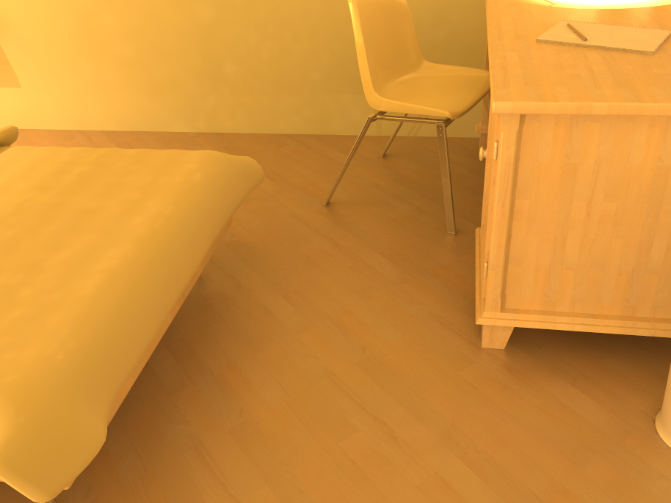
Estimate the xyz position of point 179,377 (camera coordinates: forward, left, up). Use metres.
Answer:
(1.78, 0.42, -0.34)

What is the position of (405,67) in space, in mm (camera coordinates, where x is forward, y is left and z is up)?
(2510, -271, 713)

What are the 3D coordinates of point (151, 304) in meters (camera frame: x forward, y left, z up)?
(1.48, 0.42, -0.12)

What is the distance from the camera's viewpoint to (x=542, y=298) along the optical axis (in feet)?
5.62

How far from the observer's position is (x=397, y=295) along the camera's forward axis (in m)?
2.04

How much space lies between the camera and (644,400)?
5.30 ft

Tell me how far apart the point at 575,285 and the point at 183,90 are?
7.22 ft

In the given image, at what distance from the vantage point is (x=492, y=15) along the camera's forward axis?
6.71ft

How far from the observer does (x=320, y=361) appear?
1.80 metres

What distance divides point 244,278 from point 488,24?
1.10 m

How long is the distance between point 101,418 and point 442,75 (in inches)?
71.6

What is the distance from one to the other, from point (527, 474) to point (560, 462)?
0.09 m

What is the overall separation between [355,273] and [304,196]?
0.60 m

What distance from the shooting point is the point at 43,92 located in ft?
10.8

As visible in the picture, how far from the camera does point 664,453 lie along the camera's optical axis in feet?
4.86

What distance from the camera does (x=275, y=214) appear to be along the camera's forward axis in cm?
251

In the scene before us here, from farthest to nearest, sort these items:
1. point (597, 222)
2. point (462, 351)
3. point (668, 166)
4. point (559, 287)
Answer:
point (462, 351) > point (559, 287) > point (597, 222) > point (668, 166)

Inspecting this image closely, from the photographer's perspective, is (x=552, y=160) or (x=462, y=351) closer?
(x=552, y=160)

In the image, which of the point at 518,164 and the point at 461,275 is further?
the point at 461,275

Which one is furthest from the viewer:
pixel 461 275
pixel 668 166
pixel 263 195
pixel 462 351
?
pixel 263 195

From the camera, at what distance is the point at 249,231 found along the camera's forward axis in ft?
7.93

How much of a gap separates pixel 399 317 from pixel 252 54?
1.64 metres

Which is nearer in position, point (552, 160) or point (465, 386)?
point (552, 160)
